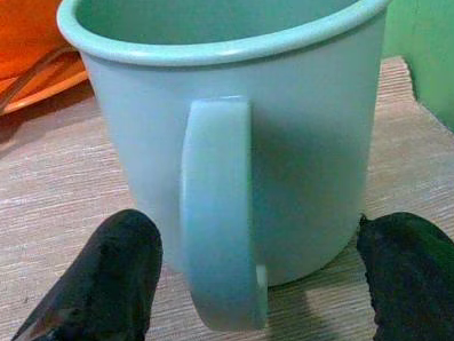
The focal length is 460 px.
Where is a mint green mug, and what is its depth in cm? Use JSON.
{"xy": [230, 49], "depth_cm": 8.7}
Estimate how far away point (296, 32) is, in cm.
8.9
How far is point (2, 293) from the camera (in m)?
0.145
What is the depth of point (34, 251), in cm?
15.7
